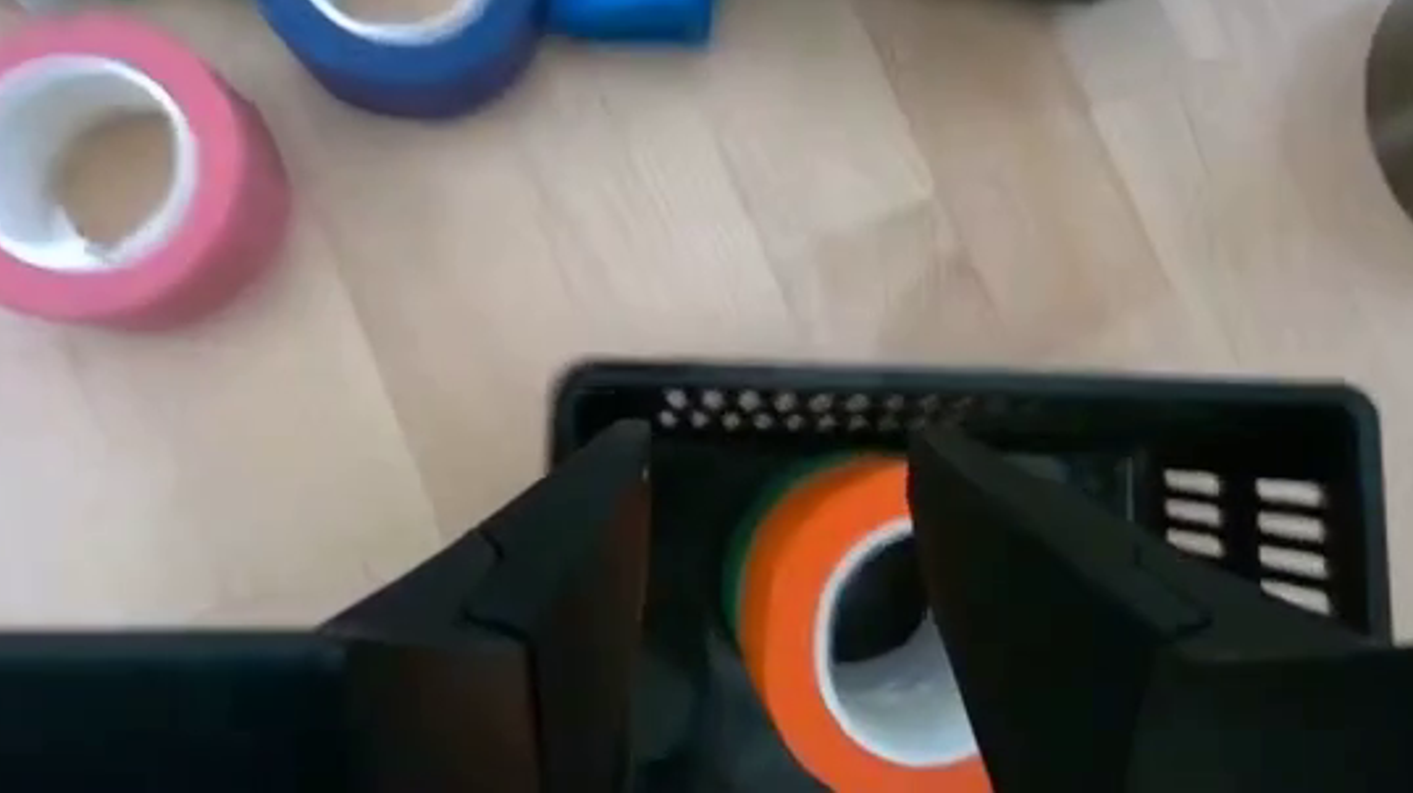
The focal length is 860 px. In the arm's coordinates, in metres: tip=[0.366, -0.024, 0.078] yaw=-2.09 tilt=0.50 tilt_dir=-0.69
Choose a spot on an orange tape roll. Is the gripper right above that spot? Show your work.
Orange tape roll: pixel (823, 610)
Spot straight below the gripper: (724, 452)
Error right in the image ≈ 0.012 m
Error up in the image ≈ -0.024 m
Image right, in the arm's axes = (cos(yaw), sin(yaw)) = (cos(-2.09), sin(-2.09)) = (-0.496, -0.868)
Image up, in the arm's axes = (-sin(yaw), cos(yaw)) = (0.868, -0.496)
Move = error right * image right + error up * image up = 0.012 * (-0.496, -0.868) + (-0.024) * (0.868, -0.496) = (-0.027, 0.001) m
New position = tip + move = (0.366, -0.024) + (-0.027, 0.001) = (0.339, -0.023) m
Length of the move = sqrt((-0.027)^2 + 0.001^2) = 0.027 m
Lined up (within 0.02 m)? 0.027 >= 0.02, so no
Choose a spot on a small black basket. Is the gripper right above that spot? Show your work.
Small black basket: pixel (1240, 492)
Spot straight below the gripper: (724, 452)
Error right in the image ≈ 0.111 m
Error up in the image ≈ -0.008 m
Image right, in the arm's axes = (cos(yaw), sin(yaw)) = (cos(-2.09), sin(-2.09)) = (-0.496, -0.868)
Image up, in the arm's axes = (-sin(yaw), cos(yaw)) = (0.868, -0.496)
Move = error right * image right + error up * image up = 0.111 * (-0.496, -0.868) + (-0.008) * (0.868, -0.496) = (-0.062, -0.092) m
New position = tip + move = (0.366, -0.024) + (-0.062, -0.092) = (0.304, -0.116) m
Length of the move = sqrt((-0.062)^2 + (-0.092)^2) = 0.111 m
Lined up (within 0.02 m)? 0.111 >= 0.02, so no
